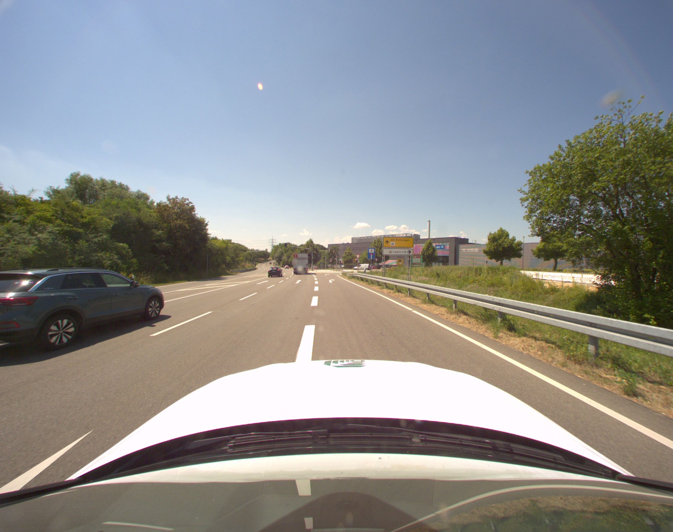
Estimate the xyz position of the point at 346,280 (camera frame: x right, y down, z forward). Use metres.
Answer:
(0.54, 1.59, 26.14)

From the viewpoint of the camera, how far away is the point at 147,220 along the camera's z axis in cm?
2646

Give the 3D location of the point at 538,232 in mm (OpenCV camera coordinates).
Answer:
(9306, -1483, 11862)

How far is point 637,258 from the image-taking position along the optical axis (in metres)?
9.18

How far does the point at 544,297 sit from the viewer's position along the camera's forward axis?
1446 cm

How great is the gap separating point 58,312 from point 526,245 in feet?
288

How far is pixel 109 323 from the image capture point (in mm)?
5982

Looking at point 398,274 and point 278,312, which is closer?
point 278,312

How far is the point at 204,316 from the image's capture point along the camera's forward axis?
7.91m

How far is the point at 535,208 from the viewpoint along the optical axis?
11844 mm

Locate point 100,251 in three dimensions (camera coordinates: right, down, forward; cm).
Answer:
(-2051, -114, 2147)

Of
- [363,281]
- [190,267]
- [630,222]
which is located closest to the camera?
[630,222]

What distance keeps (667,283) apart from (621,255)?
1532 mm

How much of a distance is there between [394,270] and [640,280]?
1559 inches

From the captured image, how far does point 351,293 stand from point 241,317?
23.2 ft

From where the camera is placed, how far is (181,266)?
112 feet

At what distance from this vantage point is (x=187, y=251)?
33147 mm

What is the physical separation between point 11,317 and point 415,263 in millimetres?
37234

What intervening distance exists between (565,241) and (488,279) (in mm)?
9142

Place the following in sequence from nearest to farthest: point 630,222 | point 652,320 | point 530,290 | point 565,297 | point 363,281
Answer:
point 652,320, point 630,222, point 565,297, point 530,290, point 363,281

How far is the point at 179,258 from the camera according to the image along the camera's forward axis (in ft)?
111

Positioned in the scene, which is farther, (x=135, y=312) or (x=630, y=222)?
(x=630, y=222)

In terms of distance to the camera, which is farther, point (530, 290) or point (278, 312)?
point (530, 290)
